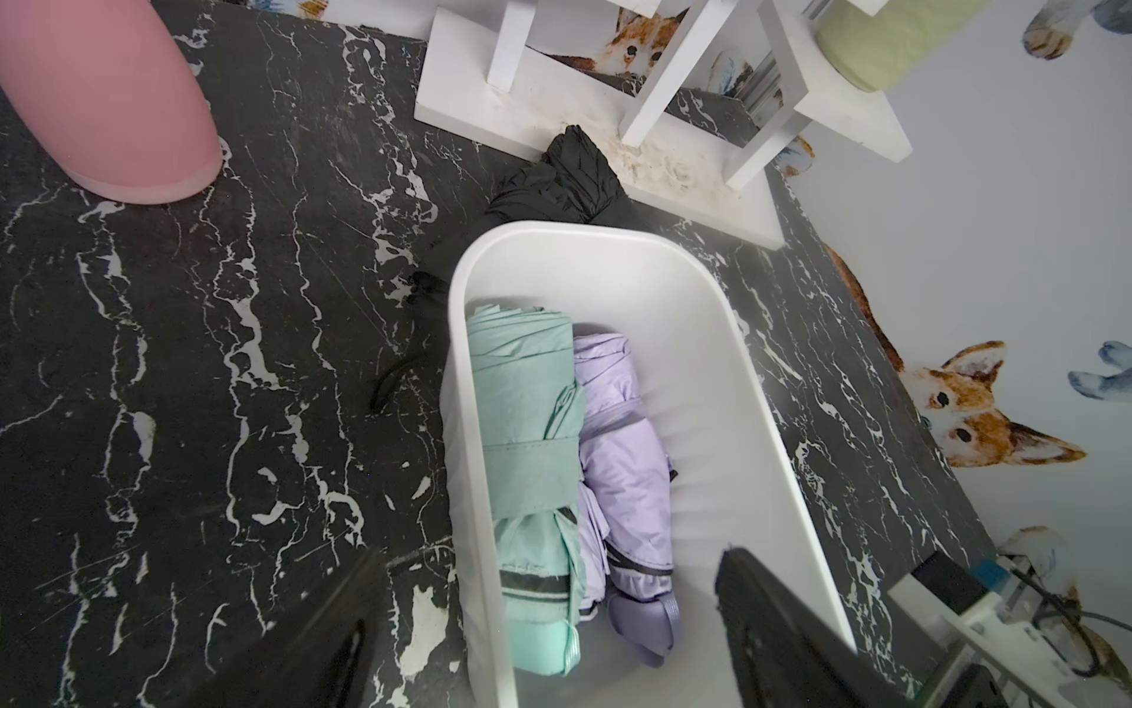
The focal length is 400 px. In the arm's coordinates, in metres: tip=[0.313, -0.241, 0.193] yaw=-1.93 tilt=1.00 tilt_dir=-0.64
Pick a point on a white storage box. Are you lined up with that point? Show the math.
White storage box: pixel (631, 286)
Going straight down, the gripper lands at: (500, 567)
Gap right in the image ~ 0.082 m
Gap up in the image ~ 0.145 m
Image right, in the arm's axes = (cos(yaw), sin(yaw)) = (cos(-1.93), sin(-1.93)) = (-0.352, -0.936)
Image up, in the arm's axes = (-sin(yaw), cos(yaw)) = (0.936, -0.352)
Move = gap right * image right + gap up * image up = 0.082 * (-0.352, -0.936) + 0.145 * (0.936, -0.352) = (0.107, -0.128) m
Target = tip + move = (0.313, -0.241) + (0.107, -0.128) = (0.420, -0.369) m
Distance to move = sqrt(0.107**2 + (-0.128)**2) = 0.167 m
Lined up (within 0.02 m)? 0.167 >= 0.02, so no
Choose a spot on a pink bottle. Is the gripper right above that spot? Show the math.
Pink bottle: pixel (96, 75)
Going straight down, the gripper lands at: (500, 567)
Gap right in the image ~ -0.201 m
Gap up in the image ~ 0.199 m
Image right, in the arm's axes = (cos(yaw), sin(yaw)) = (cos(-1.93), sin(-1.93)) = (-0.352, -0.936)
Image up, in the arm's axes = (-sin(yaw), cos(yaw)) = (0.936, -0.352)
Move = gap right * image right + gap up * image up = -0.201 * (-0.352, -0.936) + 0.199 * (0.936, -0.352) = (0.257, 0.118) m
Target = tip + move = (0.313, -0.241) + (0.257, 0.118) = (0.570, -0.123) m
Distance to move = sqrt(0.257**2 + 0.118**2) = 0.283 m
Lined up (within 0.02 m)? 0.283 >= 0.02, so no
